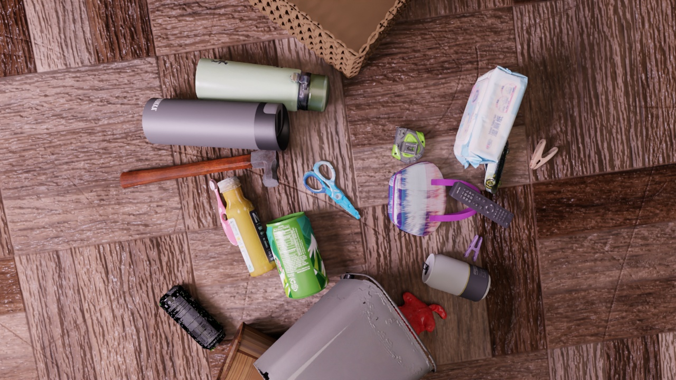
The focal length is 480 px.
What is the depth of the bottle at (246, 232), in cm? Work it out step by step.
Opposite edges: (225, 178), (265, 273)
Actual size parallel to the image plane ≈ 19.0 cm
Size in the image = √((265 − 225)² + (273 − 178)²) = 103 px
Distance = focal length × actual size / size in the image = 480 × 19.0 / 103 = 88.5 cm
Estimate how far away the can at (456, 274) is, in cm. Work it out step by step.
Opposite edges: (423, 266), (489, 288)
Actual size parallel to the image plane ≈ 13.2 cm
Size in the image = √((489 − 423)² + (288 − 266)²) = 70 px
Distance = focal length × actual size / size in the image = 480 × 13.2 / 70 = 90.5 cm
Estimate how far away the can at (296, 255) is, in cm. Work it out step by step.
Opposite edges: (284, 215), (311, 295)
Actual size parallel to the image plane ≈ 15.5 cm
Size in the image = √((311 − 284)² + (295 − 215)²) = 84 px
Distance = focal length × actual size / size in the image = 480 × 15.5 / 84 = 88.6 cm
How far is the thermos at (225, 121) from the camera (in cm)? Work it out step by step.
Opposite edges: (141, 118), (290, 126)
Actual size parallel to the image plane ≈ 26.0 cm
Size in the image = √((290 − 141)² + (126 − 118)²) = 149 px
Distance = focal length × actual size / size in the image = 480 × 26.0 / 149 = 83.8 cm
